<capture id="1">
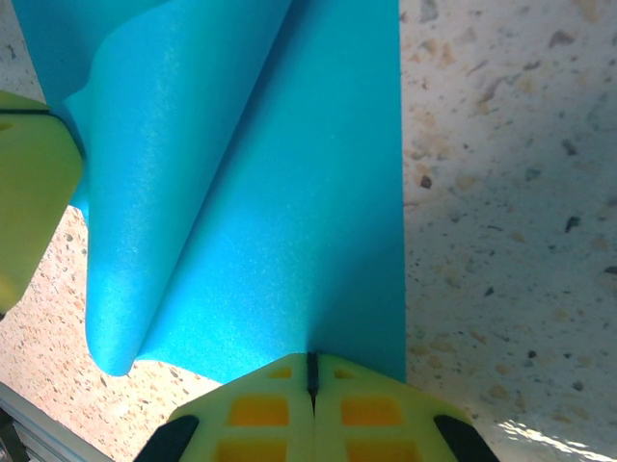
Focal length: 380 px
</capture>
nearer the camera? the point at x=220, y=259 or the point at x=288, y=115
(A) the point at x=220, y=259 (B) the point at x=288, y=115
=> B
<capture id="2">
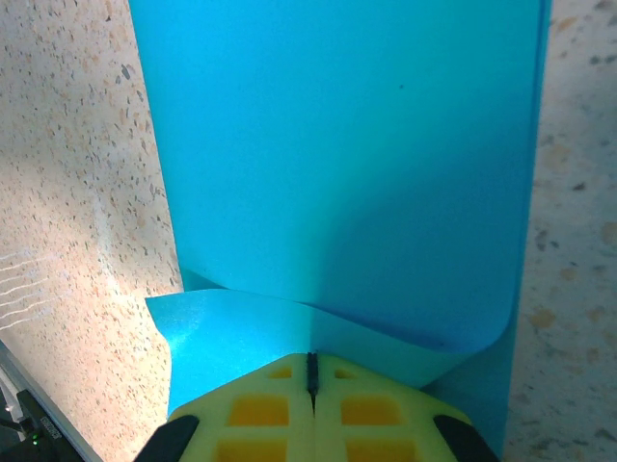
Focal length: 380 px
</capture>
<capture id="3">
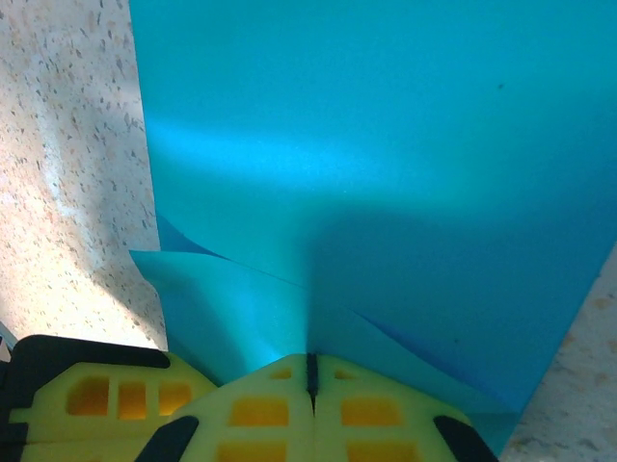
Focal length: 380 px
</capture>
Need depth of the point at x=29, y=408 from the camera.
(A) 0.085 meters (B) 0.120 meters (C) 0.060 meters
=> A
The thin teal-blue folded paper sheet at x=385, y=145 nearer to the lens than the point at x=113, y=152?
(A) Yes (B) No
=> A
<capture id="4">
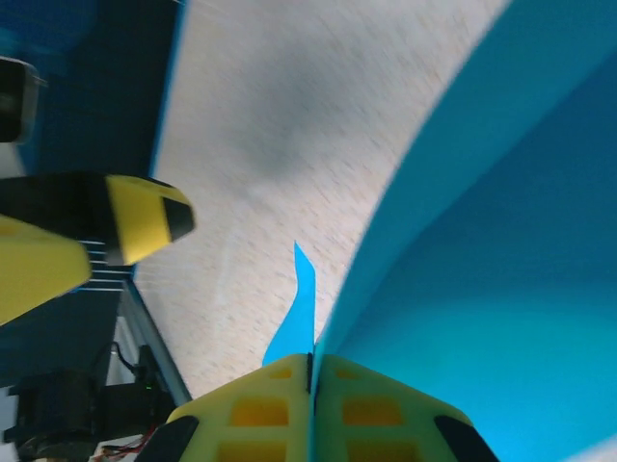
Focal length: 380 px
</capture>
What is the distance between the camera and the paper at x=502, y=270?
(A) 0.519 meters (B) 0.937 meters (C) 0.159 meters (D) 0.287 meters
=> C
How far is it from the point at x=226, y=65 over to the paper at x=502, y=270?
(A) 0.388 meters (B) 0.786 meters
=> A
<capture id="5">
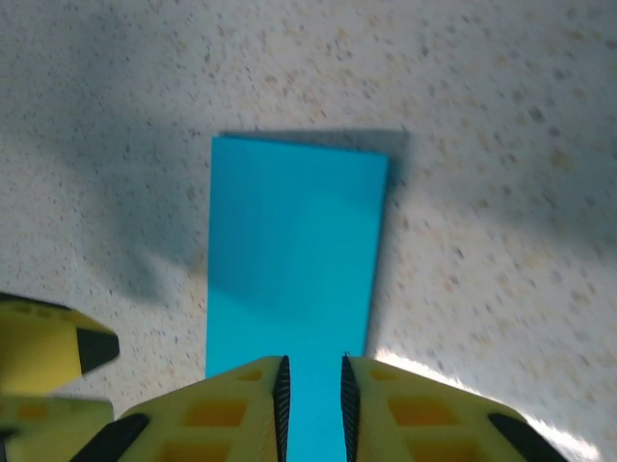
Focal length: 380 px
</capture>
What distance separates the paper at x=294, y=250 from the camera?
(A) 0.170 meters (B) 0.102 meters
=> A
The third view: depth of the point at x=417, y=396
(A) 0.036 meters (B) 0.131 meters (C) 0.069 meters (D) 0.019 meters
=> C
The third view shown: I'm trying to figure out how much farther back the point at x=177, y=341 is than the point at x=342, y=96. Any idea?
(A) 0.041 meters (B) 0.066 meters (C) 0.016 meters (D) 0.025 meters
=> B
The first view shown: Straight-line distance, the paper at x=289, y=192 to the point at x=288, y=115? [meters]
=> 0.015 meters
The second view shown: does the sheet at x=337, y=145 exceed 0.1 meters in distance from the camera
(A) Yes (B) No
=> B
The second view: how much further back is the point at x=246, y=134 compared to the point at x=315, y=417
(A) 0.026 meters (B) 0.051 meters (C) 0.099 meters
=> A
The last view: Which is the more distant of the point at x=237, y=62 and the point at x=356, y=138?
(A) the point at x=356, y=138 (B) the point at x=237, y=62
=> B
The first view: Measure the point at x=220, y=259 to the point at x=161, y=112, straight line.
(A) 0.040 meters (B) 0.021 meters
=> A
